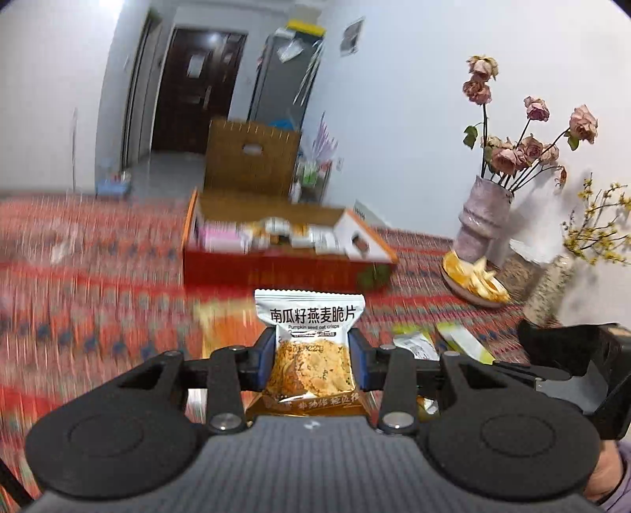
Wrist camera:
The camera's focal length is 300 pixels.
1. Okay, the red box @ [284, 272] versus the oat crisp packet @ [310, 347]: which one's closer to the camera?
the oat crisp packet
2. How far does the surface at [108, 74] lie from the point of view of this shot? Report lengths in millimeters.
1699 mm
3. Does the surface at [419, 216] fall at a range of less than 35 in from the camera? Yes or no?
no
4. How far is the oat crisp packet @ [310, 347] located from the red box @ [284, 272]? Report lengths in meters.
0.276 m
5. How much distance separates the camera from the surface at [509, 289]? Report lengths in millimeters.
631 mm
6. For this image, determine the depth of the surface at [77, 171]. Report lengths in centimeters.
194.1 cm
